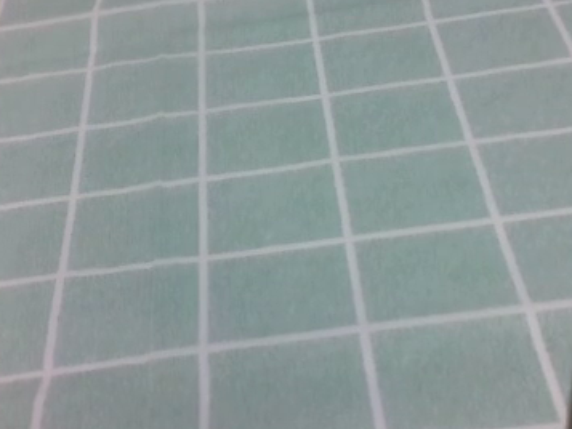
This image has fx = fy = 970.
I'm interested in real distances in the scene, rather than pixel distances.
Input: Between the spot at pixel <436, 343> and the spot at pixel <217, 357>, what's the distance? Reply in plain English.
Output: Straight-line distance, the spot at pixel <436, 343> to the spot at pixel <217, 357>: 6.5 cm.
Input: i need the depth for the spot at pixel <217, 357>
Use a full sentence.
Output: From the look of it, the spot at pixel <217, 357> is 29.1 cm from the camera.
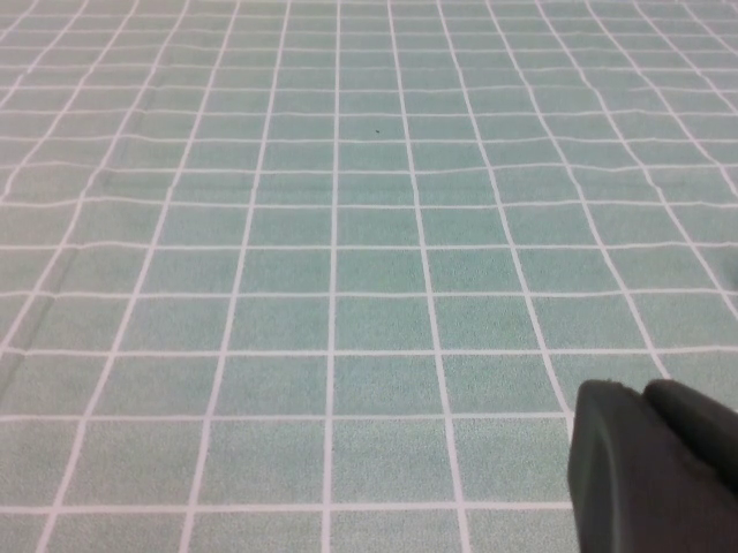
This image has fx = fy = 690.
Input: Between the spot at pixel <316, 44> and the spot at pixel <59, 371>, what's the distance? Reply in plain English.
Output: Straight-line distance, the spot at pixel <316, 44> to the spot at pixel <59, 371>: 38.9 cm.
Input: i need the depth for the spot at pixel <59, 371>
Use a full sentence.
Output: From the look of it, the spot at pixel <59, 371> is 29.7 cm from the camera.
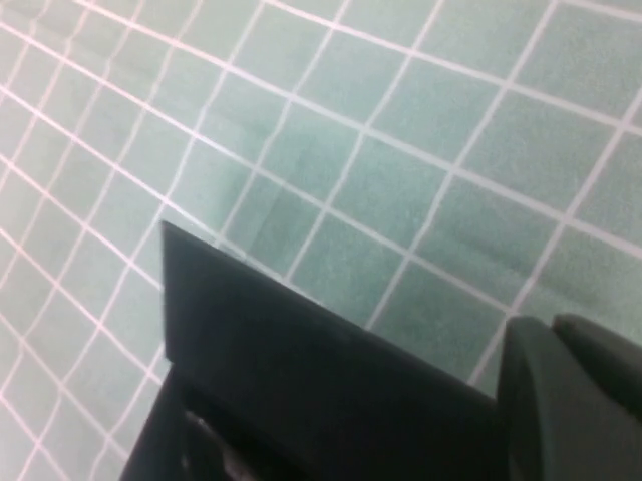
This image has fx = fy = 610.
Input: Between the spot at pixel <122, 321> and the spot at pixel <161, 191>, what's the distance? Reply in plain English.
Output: Straight-line distance, the spot at pixel <122, 321> to the spot at pixel <161, 191>: 8.0 cm.
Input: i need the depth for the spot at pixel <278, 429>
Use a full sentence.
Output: From the look of it, the spot at pixel <278, 429> is 23.5 cm from the camera.
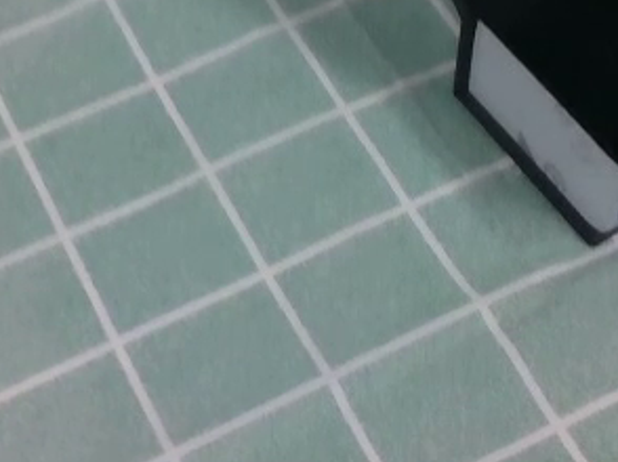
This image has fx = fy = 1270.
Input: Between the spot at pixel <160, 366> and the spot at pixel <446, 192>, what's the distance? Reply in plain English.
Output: Straight-line distance, the spot at pixel <160, 366> to the spot at pixel <446, 192>: 9.6 cm.
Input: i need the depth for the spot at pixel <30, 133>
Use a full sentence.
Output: From the look of it, the spot at pixel <30, 133> is 38.7 cm from the camera.
